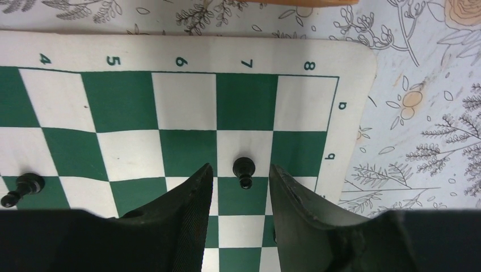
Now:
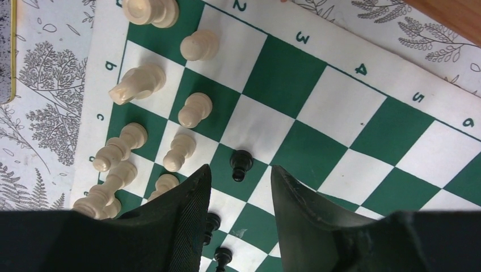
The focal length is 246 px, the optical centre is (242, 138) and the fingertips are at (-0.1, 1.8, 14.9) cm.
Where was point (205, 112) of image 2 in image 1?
out of view
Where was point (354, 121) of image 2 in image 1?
[79, 107]
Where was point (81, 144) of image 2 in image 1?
out of view
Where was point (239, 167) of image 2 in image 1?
[12, 192]
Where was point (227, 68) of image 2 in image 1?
out of view
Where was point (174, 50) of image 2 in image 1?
out of view
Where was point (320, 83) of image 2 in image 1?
[28, 86]
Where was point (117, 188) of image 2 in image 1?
out of view
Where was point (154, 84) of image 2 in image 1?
out of view
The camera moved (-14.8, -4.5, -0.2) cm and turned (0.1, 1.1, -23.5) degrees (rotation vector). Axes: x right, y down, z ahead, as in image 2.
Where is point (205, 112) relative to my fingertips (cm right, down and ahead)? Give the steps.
Match in image 1: out of view, so can't triangulate
Estimated depth ≈ 14.7 cm
Right of the camera = (x - centre x) · depth / focal length = (205 - 242) · 14.7 / 246 = -2.2 cm
Down from the camera = (y - centre y) · depth / focal length = (112 - 138) · 14.7 / 246 = -1.6 cm
From the fingertips = (right, down, depth) - fingertips = (-2.2, -1.6, 14.7) - (-0.1, 1.8, 14.9) = (-2.1, -3.4, -0.2) cm
Between the fingers? no
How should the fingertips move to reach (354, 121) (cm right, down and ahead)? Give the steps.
Match in image 1: (79, 107)
Lens distortion: small
With the camera's turn undone = (79, 107) rotated by (-0.1, -1.1, 23.5) degrees = (99, 43)
Disparity in x = 99 - 354 = -255 px
Pixels from centre = 99 - 242 = -143 px
Depth = (focal length · move right - pixels from centre · move ahead) / disparity = (246 · (-14.8) - (-143) · (-0.2)) / (-255) = (-3640.8 - 28.6) / (-255) = -3669.4 / (-255) = 14.4 cm
Right of the camera = (x - centre x) · depth / focal length = (354 - 242) · 14.4 / 246 = 6.6 cm
Down from the camera = (y - centre y) · depth / focal length = (121 - 138) · 14.4 / 246 = -1.0 cm
From the fingertips = (right, down, depth) - fingertips = (6.6, -1.0, 14.4) - (-0.1, 1.8, 14.9) = (6.7, -2.8, -0.5) cm
Between the fingers? no
